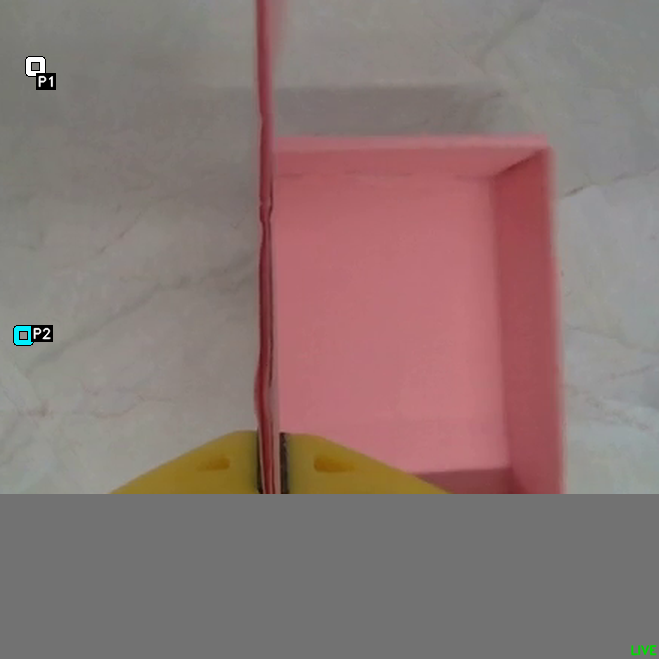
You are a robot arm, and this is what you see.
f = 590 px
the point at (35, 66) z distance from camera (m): 0.24
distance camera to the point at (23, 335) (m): 0.23
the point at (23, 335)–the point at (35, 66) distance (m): 0.11
